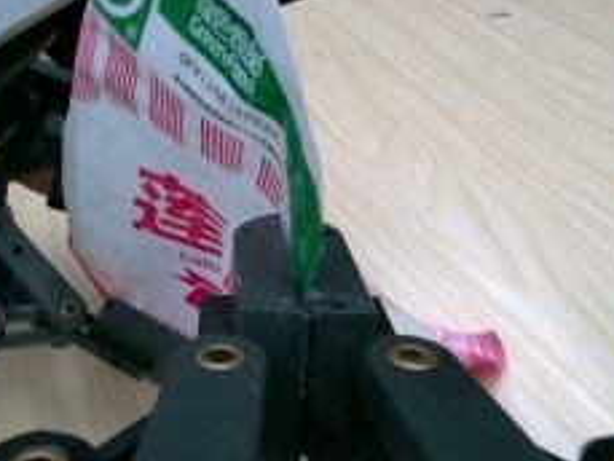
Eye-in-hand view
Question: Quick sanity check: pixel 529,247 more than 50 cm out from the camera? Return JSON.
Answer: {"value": false}

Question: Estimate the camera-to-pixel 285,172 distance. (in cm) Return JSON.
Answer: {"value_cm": 9.6}

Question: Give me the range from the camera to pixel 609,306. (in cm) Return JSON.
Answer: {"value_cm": 24.9}

